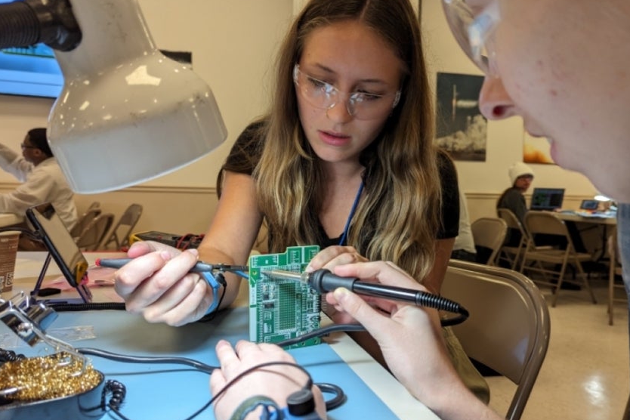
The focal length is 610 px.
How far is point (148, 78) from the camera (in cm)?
41.3
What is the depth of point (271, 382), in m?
0.456
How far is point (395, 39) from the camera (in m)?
0.861
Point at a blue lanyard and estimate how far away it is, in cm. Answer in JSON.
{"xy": [350, 214], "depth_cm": 93.1}
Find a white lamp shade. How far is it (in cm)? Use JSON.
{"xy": [118, 81], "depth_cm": 40.6}
